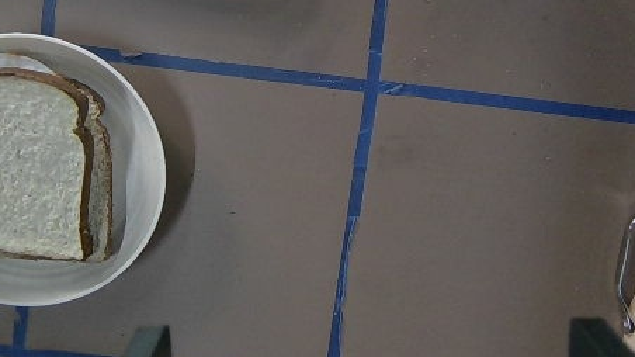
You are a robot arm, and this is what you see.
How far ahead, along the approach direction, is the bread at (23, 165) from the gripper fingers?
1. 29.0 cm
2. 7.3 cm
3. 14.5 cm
1.
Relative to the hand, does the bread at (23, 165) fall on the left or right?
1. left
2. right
1.
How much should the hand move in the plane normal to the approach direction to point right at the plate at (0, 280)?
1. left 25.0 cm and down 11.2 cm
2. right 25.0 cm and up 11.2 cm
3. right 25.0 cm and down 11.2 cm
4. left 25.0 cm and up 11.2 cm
1.
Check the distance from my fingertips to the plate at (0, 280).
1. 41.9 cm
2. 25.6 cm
1.
